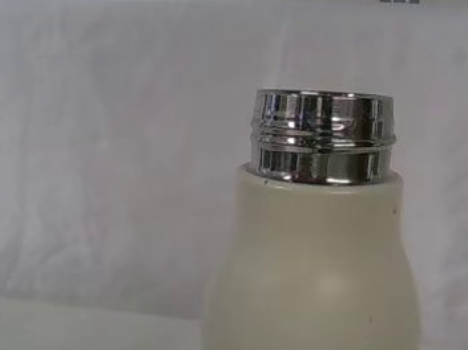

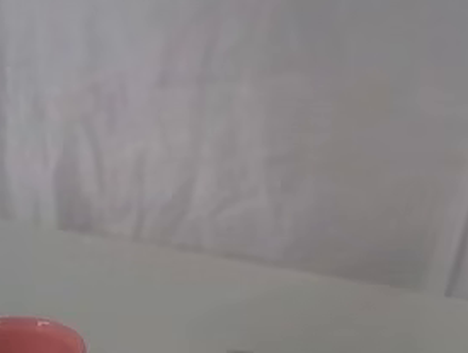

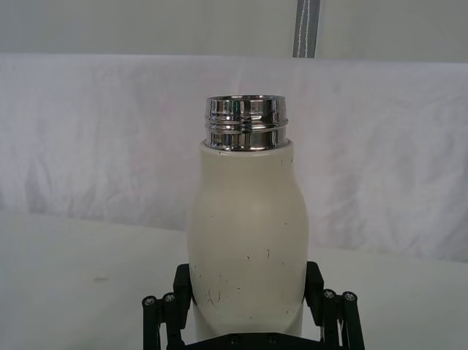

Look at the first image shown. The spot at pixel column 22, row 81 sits 58 cm from the camera.
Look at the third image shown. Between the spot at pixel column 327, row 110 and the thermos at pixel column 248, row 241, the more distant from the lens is the spot at pixel column 327, row 110.
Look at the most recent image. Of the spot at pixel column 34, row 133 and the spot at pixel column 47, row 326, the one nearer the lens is the spot at pixel column 47, row 326.
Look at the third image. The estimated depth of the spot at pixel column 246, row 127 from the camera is 13 cm.
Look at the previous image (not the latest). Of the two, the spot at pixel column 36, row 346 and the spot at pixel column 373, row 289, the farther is the spot at pixel column 373, row 289.
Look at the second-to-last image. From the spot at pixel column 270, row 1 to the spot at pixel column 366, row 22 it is 9 cm.
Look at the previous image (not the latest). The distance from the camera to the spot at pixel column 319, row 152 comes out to 62 cm.
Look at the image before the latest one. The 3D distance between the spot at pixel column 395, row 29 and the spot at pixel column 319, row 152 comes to 12 cm.
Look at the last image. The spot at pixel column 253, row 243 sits 13 cm from the camera.
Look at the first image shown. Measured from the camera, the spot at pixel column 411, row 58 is 48 cm away.
